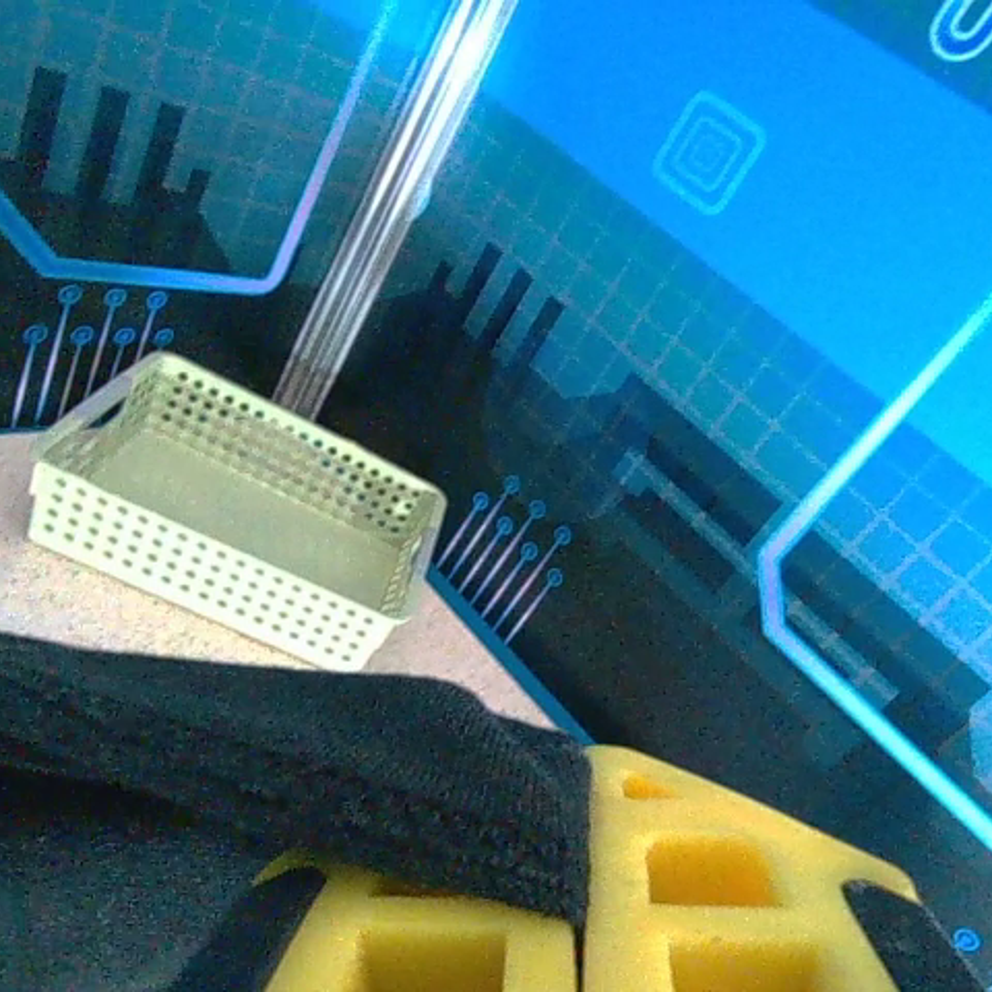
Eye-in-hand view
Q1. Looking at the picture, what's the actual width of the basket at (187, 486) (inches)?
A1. 11.7

